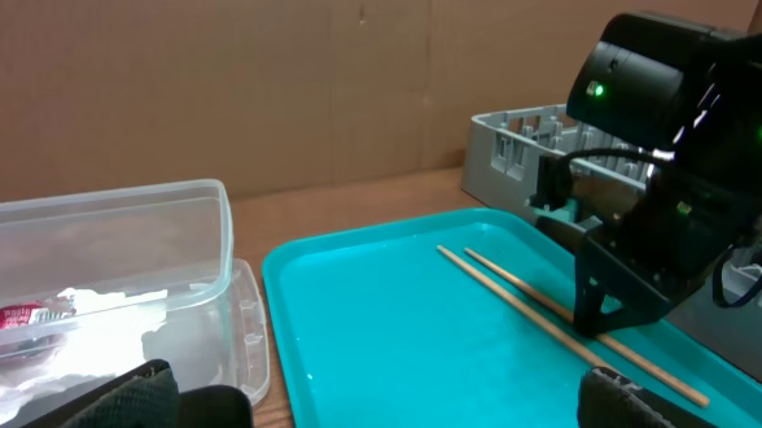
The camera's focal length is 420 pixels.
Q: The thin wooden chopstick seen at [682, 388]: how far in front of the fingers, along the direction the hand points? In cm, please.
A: 15.0 centimetres from the fingertips.
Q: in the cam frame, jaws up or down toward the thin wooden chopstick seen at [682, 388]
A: The answer is down.
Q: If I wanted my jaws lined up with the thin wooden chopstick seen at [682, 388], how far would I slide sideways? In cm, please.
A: I'd say 21.8 centimetres to the right.
